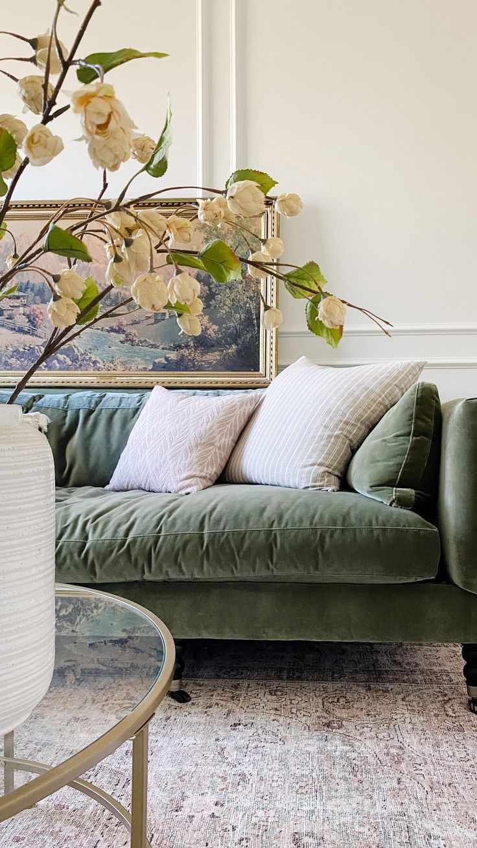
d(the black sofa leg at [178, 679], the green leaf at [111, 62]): 4.8 feet
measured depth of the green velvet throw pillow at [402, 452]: 7.2 feet
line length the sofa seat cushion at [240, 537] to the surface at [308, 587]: 0.6 feet
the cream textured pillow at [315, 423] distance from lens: 7.9 feet
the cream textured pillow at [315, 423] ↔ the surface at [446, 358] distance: 3.2 feet
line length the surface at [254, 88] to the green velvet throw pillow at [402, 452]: 5.6 feet
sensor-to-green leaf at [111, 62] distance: 3.6 feet
